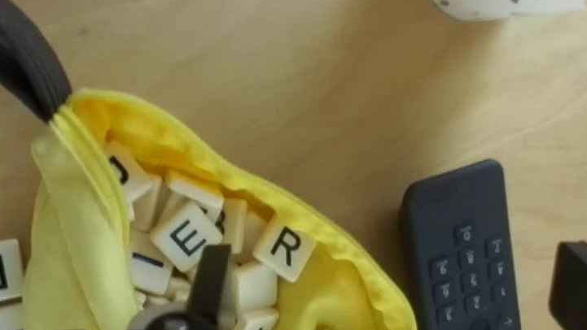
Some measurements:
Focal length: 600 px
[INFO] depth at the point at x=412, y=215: 8.8 inches
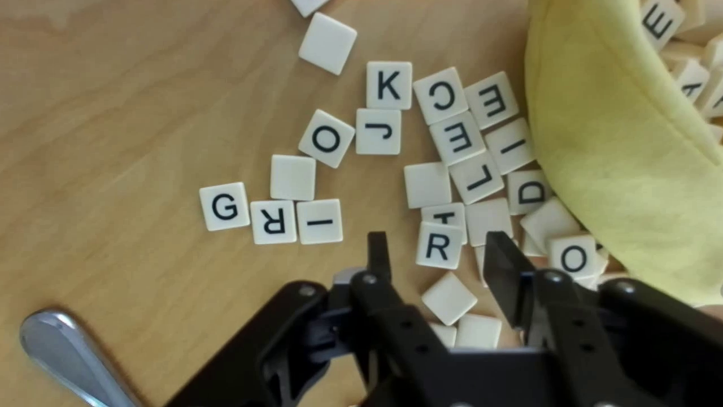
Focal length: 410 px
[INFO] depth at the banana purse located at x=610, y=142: 5.6 inches
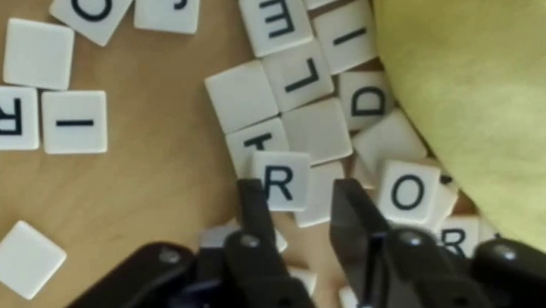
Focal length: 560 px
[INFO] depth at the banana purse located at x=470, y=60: 6.2 inches
